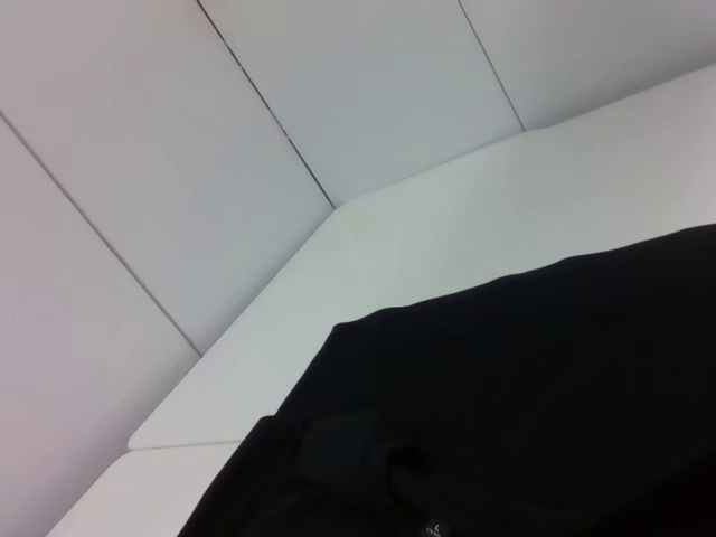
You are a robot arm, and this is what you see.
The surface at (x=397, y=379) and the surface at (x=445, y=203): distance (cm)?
~38.4 centimetres
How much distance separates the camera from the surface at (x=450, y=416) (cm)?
~50.6 centimetres
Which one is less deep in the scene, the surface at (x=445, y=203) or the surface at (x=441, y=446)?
The surface at (x=441, y=446)
